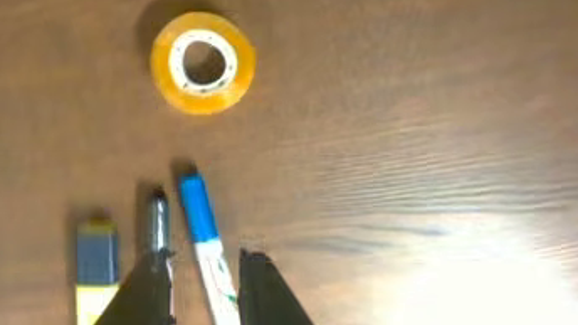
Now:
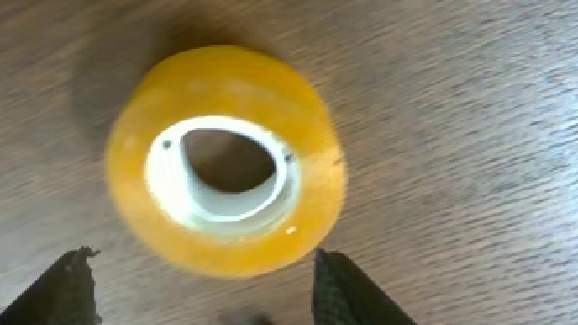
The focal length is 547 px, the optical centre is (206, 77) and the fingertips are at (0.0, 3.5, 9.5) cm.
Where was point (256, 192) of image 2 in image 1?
[212, 81]
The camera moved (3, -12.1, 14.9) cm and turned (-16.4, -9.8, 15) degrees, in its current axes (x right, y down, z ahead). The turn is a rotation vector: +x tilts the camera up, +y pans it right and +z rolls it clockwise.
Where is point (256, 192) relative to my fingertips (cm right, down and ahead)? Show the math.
Match in image 1: (212, 81)
Lens distortion: small
Corrected for the turn = (212, 81) rotated by (16.4, 9.8, -15) degrees = (288, -94)
Shift in y = -94 - 192 = -286 px
Pixels from centre = -94 - 77 = -171 px
Depth = (focal length · move down - pixels from centre · move ahead) / shift = (547 · (-12.1) - (-171) · 14.9) / (-286) = (-6618.7 - (-2547.9)) / (-286) = -4070.8 / (-286) = 14.2 cm
Right of the camera = (x - centre x) · depth / focal length = (256 - 206) · 14.2 / 547 = 1.3 cm
Down from the camera = (y - centre y) · depth / focal length = (192 - 77) · 14.2 / 547 = 3.0 cm
Offset = (right, down, depth) - fingertips = (1.3, 3.0, 14.2) - (0.0, 3.5, 9.5) = (1.3, -0.5, 4.7) cm
Between the fingers? no
